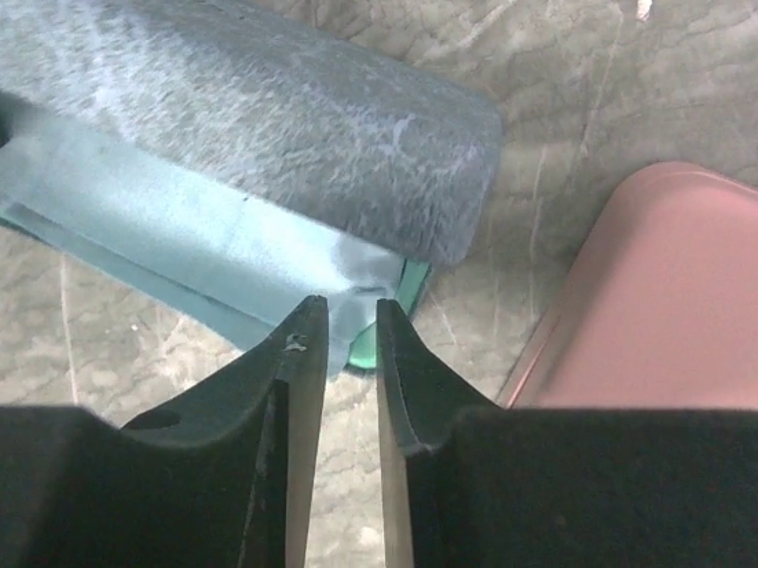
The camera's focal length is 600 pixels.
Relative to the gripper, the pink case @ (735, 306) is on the right.
